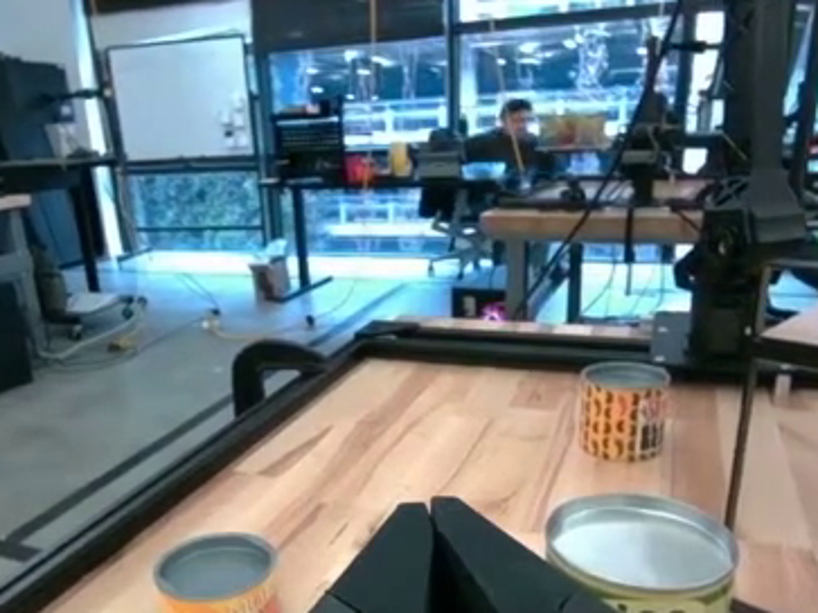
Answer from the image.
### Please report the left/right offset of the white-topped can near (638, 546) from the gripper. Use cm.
9.2 cm right.

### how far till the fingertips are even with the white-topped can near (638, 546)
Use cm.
13.6 cm.

